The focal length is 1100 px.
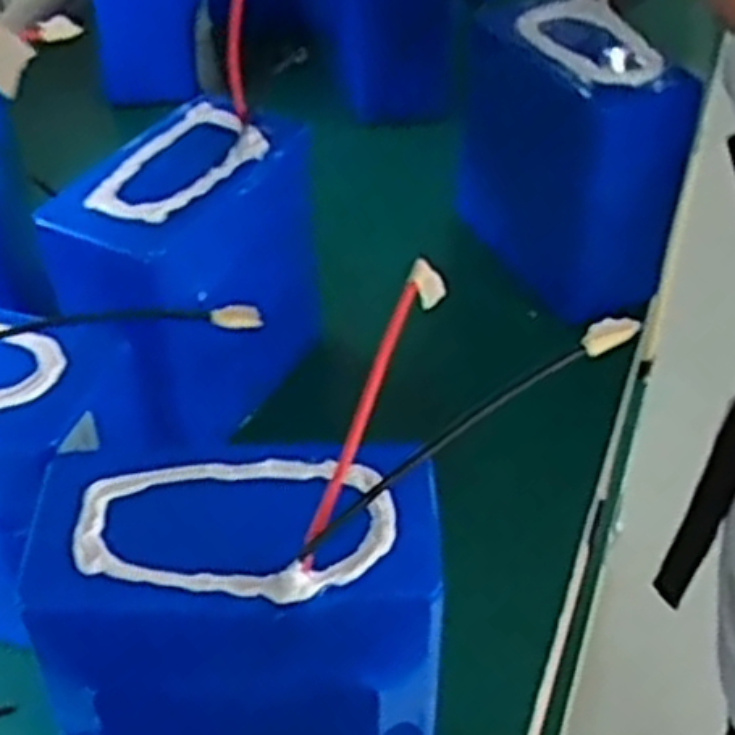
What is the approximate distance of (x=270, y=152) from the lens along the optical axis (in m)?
0.554

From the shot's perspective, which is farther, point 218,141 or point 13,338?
point 218,141

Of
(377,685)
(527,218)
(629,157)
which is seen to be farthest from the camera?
(527,218)

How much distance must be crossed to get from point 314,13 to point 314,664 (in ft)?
2.304

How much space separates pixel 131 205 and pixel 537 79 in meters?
0.250

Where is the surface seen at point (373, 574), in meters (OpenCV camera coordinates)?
(0.002, 0.068, 0.360)

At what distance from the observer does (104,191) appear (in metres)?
0.530

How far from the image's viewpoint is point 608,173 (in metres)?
0.626

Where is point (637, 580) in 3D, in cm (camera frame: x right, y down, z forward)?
(36.5, 28.9, 148.0)

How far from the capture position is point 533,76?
2.089 ft

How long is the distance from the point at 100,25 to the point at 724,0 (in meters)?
0.469

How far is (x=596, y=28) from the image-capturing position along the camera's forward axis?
660 millimetres

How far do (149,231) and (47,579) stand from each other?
0.667 ft

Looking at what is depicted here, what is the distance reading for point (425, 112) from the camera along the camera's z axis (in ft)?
2.772

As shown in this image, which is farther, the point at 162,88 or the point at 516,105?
the point at 162,88

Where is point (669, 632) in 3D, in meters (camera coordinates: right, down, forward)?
(0.408, 0.358, 1.470)

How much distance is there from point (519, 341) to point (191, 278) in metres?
0.240

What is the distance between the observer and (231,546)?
36.6cm

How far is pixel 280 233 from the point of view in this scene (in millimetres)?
572

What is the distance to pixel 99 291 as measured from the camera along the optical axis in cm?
52.7

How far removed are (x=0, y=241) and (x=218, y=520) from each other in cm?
26.0

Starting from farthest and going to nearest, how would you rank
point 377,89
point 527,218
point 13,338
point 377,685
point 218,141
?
1. point 377,89
2. point 527,218
3. point 218,141
4. point 13,338
5. point 377,685

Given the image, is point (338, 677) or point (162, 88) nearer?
point (338, 677)
